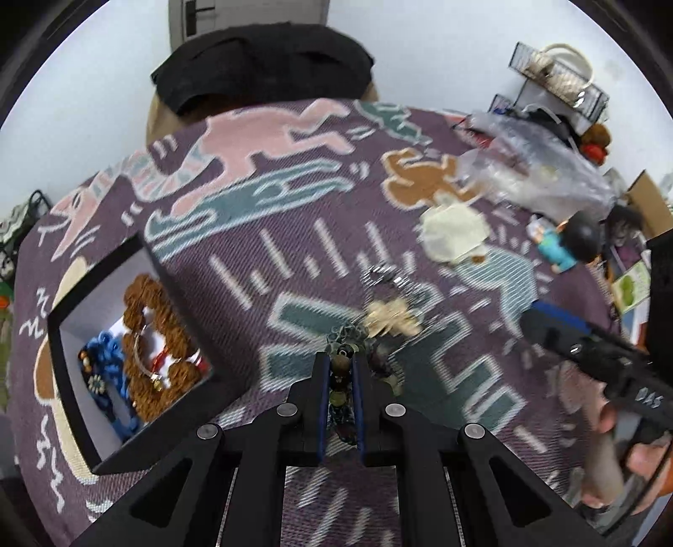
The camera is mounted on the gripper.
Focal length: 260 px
Estimate how far from the lens the spot at pixel (214, 414) is. Answer in centimeters. A rough figure will do. Answer: 13
Report the depth value at the spot at pixel (325, 243). Answer in centimeters. A rough figure will do. Answer: 22
Which one is more in the foreground, the spot at pixel (160, 375) or the spot at pixel (372, 269)? Answer: spot at pixel (160, 375)
The spot at pixel (441, 299) from the spot at pixel (160, 375), distance (centimeters)? A rough figure will do. Answer: 22
